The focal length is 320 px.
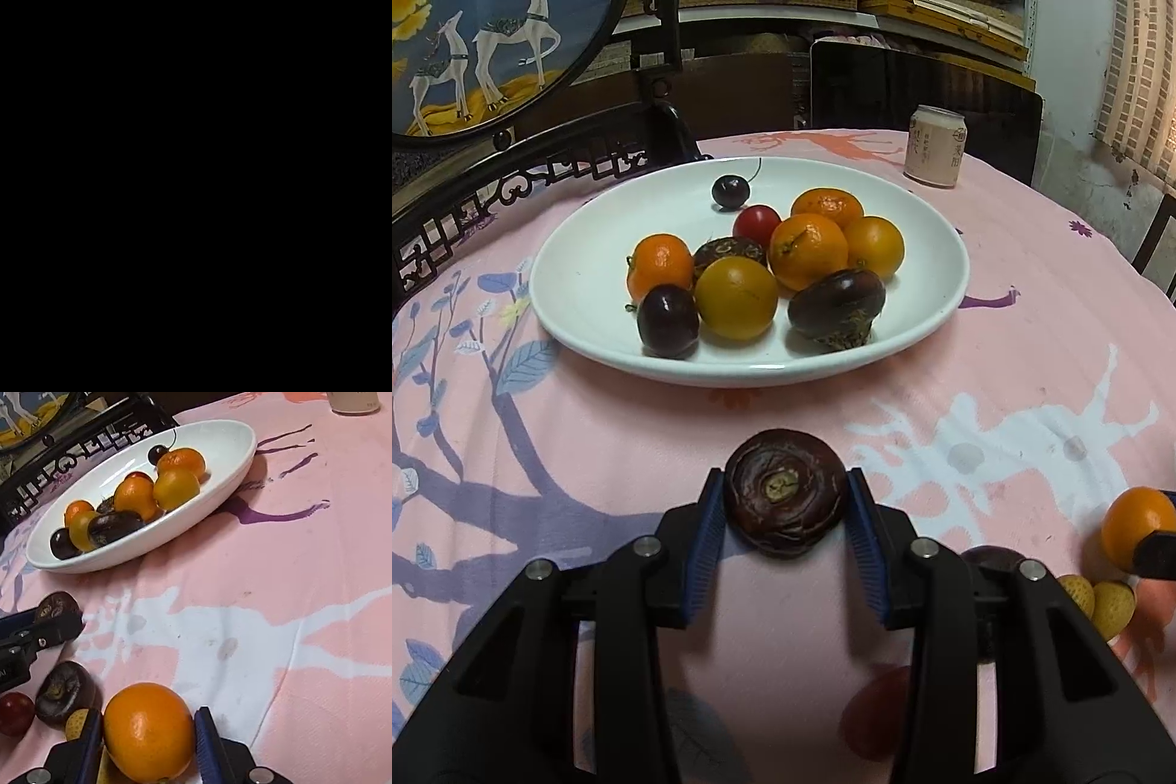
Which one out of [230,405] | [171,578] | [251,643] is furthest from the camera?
[230,405]

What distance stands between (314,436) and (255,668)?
0.259 metres

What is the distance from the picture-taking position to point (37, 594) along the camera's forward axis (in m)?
0.285

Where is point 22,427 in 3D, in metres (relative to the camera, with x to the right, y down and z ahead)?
(-0.270, -0.281, 0.421)

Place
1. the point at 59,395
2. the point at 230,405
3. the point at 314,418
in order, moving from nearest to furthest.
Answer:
the point at 314,418 → the point at 59,395 → the point at 230,405

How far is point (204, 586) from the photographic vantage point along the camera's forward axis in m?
0.195

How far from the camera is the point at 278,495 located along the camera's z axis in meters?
0.232

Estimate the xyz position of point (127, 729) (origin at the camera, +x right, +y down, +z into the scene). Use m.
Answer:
(-0.023, 0.049, 0.101)

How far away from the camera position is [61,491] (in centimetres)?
51.8

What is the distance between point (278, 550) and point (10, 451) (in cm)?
48.0

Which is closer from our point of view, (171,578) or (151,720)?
(151,720)

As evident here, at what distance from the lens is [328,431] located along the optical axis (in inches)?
11.12

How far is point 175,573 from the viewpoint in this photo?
0.705 feet

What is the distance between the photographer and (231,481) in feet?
0.721

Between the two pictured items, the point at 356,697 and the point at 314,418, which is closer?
the point at 356,697

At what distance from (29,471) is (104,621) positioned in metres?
0.411

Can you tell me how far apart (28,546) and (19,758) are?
21.3cm

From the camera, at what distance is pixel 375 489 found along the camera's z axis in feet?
0.632

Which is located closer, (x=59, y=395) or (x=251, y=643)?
(x=251, y=643)

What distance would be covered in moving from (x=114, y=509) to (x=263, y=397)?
0.361m

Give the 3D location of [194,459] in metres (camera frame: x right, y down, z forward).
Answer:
(0.001, -0.115, 0.269)

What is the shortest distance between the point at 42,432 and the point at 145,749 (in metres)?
0.520

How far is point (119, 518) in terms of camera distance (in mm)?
229
